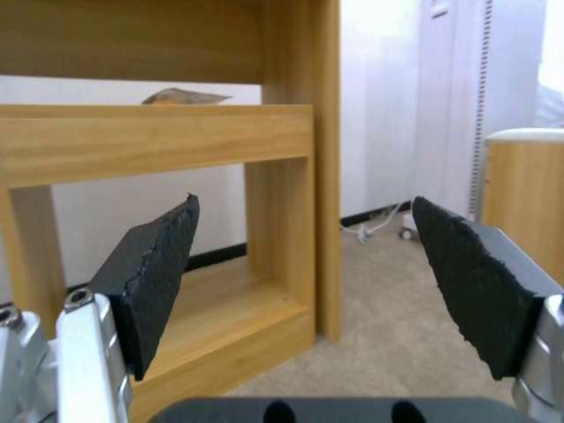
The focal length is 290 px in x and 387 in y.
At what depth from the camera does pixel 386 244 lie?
144.0cm

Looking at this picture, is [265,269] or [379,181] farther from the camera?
[379,181]

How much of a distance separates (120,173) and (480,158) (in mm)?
1162

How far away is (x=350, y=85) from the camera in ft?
5.33

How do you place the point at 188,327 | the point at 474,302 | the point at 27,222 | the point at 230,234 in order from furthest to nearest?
1. the point at 230,234
2. the point at 188,327
3. the point at 27,222
4. the point at 474,302

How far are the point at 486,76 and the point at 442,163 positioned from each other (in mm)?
282

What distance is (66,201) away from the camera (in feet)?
3.14

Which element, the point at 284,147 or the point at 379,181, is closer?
the point at 284,147

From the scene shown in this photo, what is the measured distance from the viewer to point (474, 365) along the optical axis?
700 mm

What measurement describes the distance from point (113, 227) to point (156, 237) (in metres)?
1.11

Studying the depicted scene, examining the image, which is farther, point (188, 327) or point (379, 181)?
point (379, 181)

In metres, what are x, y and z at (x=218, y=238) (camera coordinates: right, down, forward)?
(-0.291, 0.093, 1.307)

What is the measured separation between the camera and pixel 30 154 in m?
0.46

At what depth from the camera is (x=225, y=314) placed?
2.470 ft

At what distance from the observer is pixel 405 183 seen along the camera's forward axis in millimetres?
1914

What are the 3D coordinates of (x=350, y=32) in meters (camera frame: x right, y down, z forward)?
(0.377, -0.747, 1.581)

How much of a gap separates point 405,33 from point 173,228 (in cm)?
201.6

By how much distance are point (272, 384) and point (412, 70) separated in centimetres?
172.0

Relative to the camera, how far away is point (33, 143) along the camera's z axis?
45.7 cm

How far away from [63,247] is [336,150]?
0.95m

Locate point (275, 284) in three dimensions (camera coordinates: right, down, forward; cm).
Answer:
(-2.1, 17.0, 88.1)

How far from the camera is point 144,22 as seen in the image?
2.487 ft

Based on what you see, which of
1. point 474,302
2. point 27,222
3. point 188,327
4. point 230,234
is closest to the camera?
point 474,302
